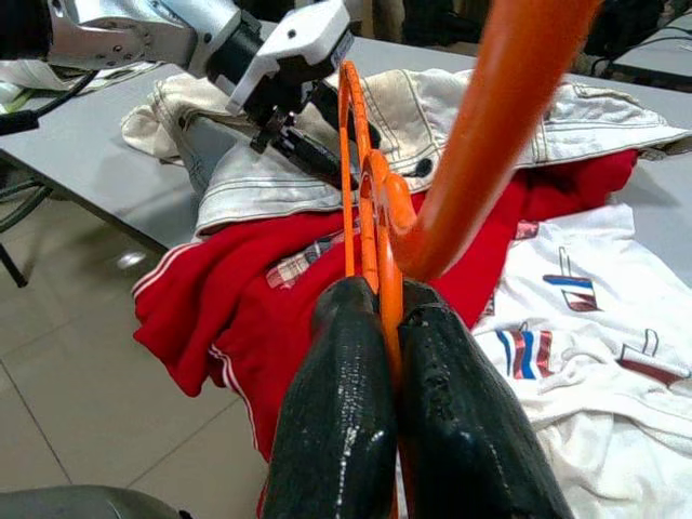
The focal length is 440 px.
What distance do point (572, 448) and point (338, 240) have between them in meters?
0.195

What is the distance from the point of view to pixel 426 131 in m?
0.385

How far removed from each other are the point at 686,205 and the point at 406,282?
45.8 centimetres

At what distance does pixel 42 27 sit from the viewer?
10.16 inches

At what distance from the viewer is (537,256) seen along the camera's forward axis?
1.138 ft

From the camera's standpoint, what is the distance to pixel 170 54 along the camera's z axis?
311mm

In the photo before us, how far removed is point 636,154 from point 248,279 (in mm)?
336

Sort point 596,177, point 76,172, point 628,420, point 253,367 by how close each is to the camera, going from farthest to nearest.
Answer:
point 76,172, point 596,177, point 253,367, point 628,420

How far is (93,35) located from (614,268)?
39.9 cm

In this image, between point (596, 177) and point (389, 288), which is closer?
point (389, 288)

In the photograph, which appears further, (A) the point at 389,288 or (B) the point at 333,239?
(B) the point at 333,239

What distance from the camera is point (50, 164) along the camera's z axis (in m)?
0.499

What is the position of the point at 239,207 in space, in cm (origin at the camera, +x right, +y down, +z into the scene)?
(-8.4, -3.7, 35.4)

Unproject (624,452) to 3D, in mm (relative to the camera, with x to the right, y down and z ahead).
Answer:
(149, 106, 230)

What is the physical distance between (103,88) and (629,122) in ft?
2.402

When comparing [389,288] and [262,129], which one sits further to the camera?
[262,129]

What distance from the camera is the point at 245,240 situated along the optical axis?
0.336 metres

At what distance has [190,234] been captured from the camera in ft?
1.240

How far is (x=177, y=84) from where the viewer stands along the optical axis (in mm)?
398

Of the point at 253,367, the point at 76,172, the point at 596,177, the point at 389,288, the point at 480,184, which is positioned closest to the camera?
the point at 480,184

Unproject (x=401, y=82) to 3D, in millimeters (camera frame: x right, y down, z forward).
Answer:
(50, -147, 380)

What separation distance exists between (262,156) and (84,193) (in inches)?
8.39

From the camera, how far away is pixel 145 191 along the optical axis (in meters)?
0.443
